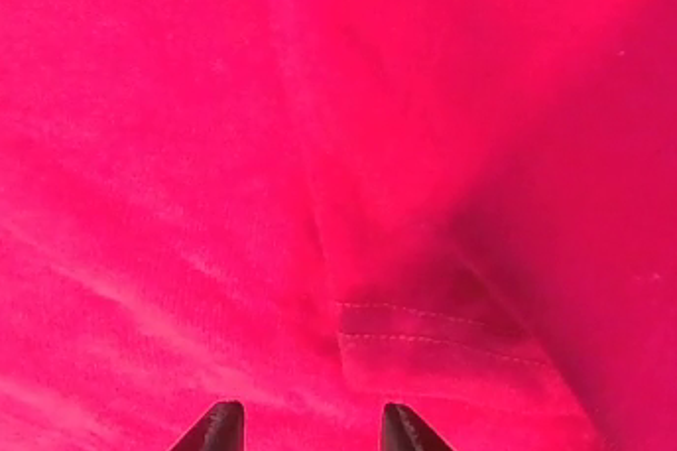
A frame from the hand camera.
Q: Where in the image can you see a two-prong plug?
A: I'd need a view that shows the two-prong plug, and this one doesn't.
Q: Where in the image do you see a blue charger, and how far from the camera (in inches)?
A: I'd need a view that shows the blue charger, and this one doesn't.
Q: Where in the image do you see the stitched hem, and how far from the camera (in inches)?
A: x=439, y=331, 6.1 in
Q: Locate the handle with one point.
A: I don't see the handle anywhere in the frame.
